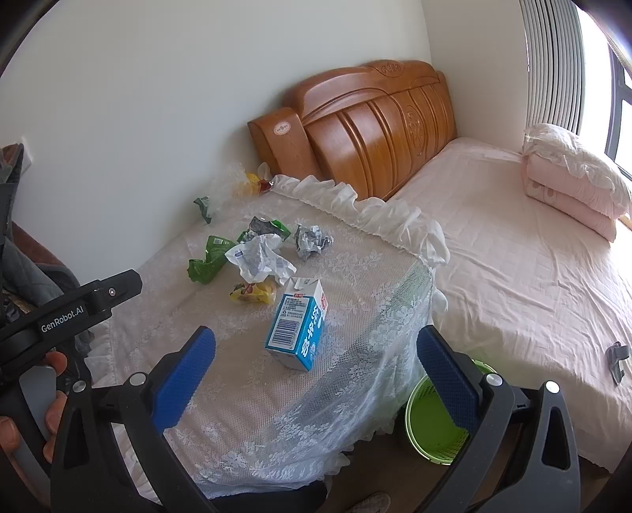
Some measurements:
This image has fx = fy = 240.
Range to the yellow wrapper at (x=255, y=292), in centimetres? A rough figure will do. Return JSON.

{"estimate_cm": 37}

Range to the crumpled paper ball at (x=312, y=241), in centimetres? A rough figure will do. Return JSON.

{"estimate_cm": 42}

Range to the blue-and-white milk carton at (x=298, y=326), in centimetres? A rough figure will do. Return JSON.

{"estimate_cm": 27}

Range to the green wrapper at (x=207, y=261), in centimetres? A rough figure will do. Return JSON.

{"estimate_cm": 46}

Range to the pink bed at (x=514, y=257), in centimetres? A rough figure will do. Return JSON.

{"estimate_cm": 67}

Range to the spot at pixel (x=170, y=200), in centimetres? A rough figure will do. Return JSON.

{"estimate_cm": 60}

